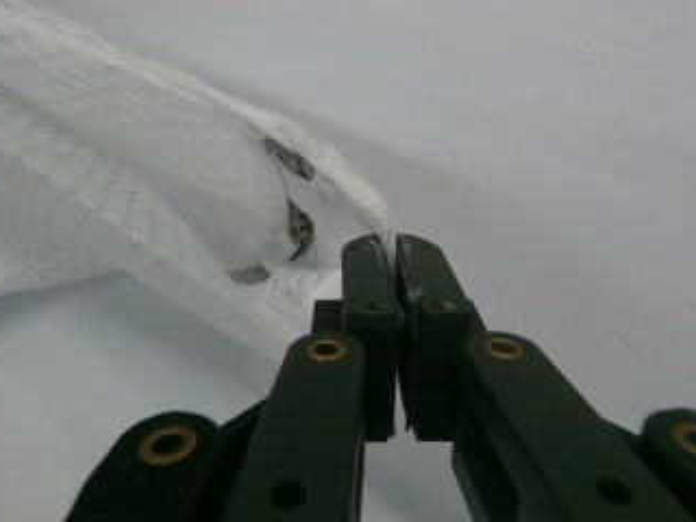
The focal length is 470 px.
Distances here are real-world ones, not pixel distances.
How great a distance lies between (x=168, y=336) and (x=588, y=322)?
0.155m

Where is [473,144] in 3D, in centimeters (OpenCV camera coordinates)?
(5.3, -4.9, 19.8)

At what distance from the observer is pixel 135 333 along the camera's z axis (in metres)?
0.195

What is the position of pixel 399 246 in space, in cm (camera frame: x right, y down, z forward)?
(1.2, -0.3, 11.2)

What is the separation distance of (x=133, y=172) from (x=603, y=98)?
0.617 ft

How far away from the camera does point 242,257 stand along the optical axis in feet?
0.540

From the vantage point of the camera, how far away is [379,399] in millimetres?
79

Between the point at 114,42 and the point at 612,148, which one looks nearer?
the point at 612,148

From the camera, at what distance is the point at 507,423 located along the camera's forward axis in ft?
0.188

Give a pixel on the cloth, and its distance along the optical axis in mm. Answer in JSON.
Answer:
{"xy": [151, 205], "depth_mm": 169}

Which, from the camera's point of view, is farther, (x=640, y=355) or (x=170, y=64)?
(x=170, y=64)

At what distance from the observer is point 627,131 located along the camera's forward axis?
0.183m

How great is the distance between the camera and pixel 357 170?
207 mm

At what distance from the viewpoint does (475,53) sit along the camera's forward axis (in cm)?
22.3

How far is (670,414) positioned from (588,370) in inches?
3.69

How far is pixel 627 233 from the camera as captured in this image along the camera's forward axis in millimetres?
163

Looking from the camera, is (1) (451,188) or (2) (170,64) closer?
(1) (451,188)

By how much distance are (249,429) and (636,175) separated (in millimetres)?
171
